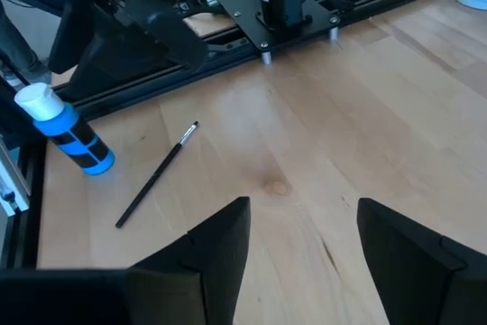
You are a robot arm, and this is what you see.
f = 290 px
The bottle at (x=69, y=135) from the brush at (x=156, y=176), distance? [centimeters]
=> Just about 8.4cm.
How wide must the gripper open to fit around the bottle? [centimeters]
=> Around 3.4cm, I'd say.
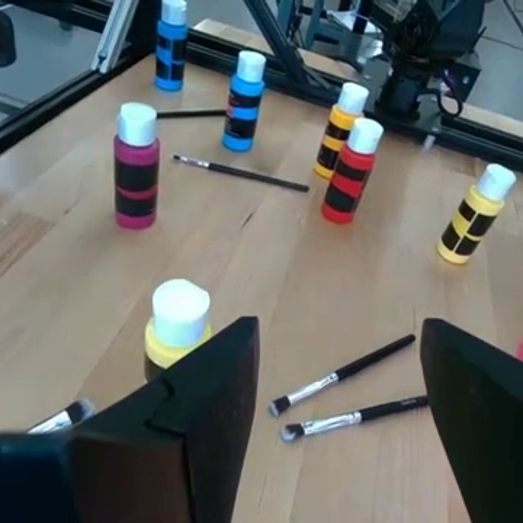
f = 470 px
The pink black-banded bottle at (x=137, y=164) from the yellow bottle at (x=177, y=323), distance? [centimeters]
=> Just about 17.7cm.
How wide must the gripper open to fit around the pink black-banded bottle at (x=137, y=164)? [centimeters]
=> Around 3.3cm, I'd say.
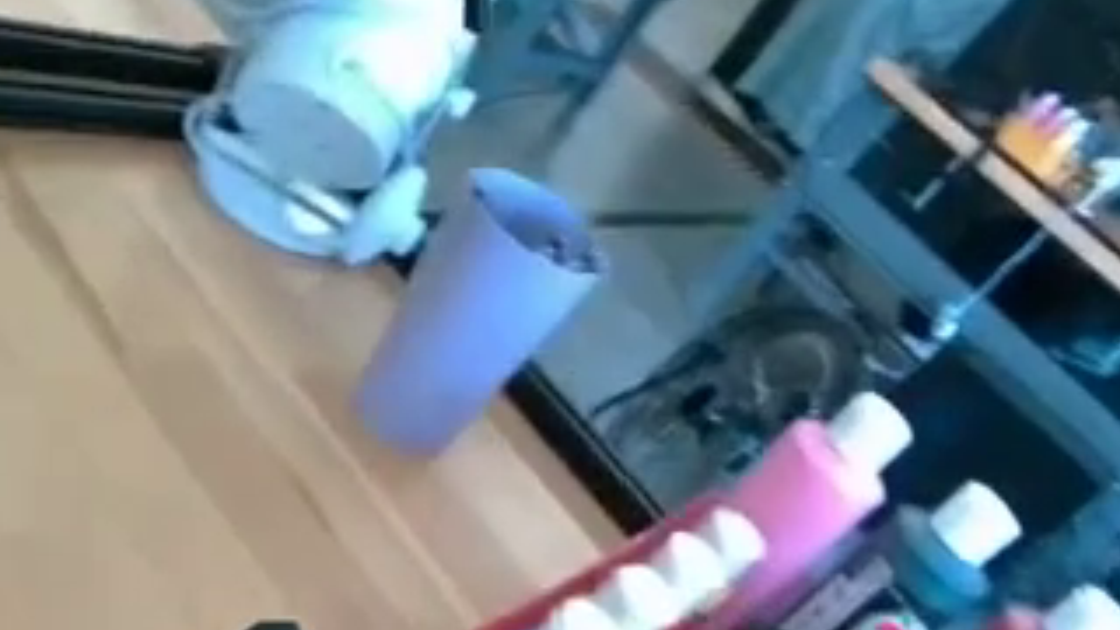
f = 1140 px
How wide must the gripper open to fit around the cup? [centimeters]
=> Around 6.7cm, I'd say.
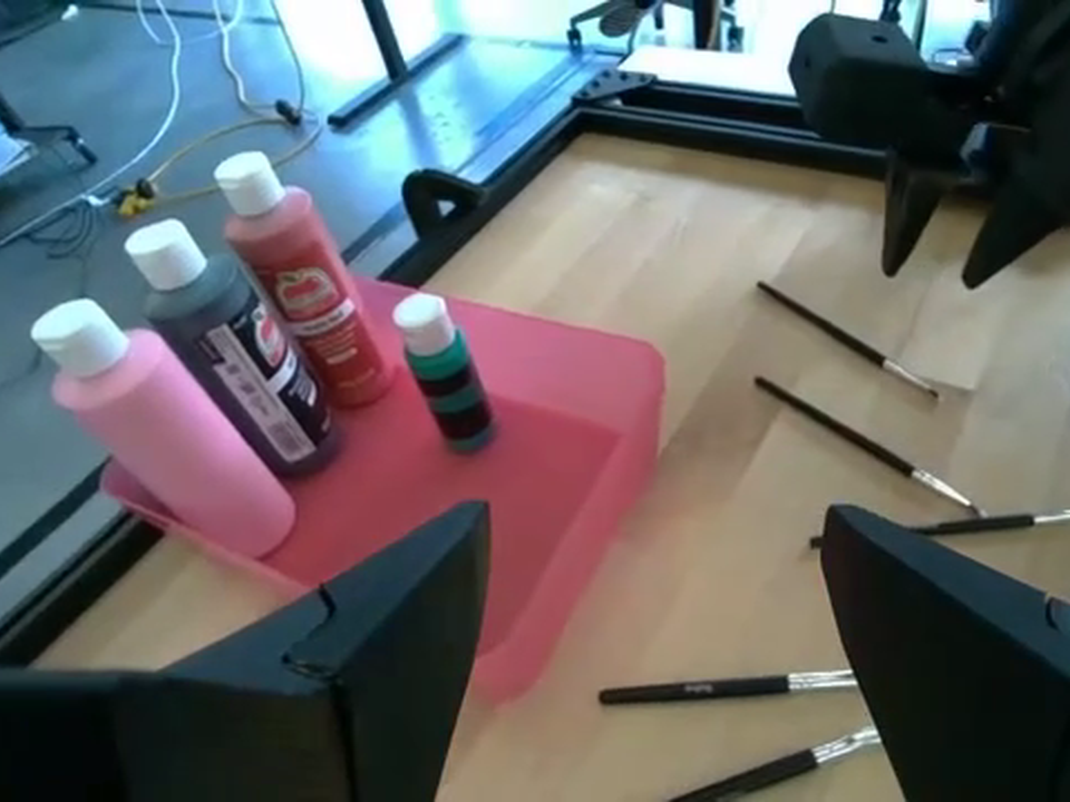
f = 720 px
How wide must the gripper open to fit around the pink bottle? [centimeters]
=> Around 5.0cm, I'd say.
